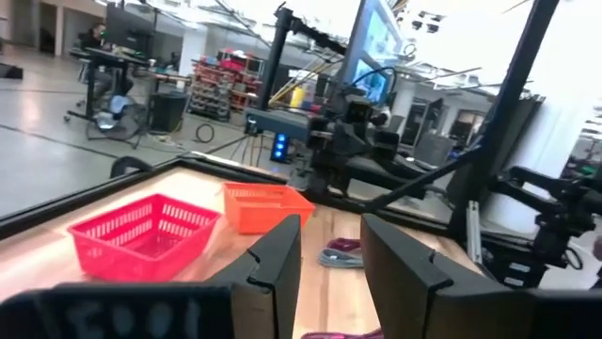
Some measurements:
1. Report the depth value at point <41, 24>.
393.1 centimetres
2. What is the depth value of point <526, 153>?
248.5 centimetres
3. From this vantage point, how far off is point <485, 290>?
5.5 centimetres
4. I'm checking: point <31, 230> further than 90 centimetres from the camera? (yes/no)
No
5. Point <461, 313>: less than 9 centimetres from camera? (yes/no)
Yes
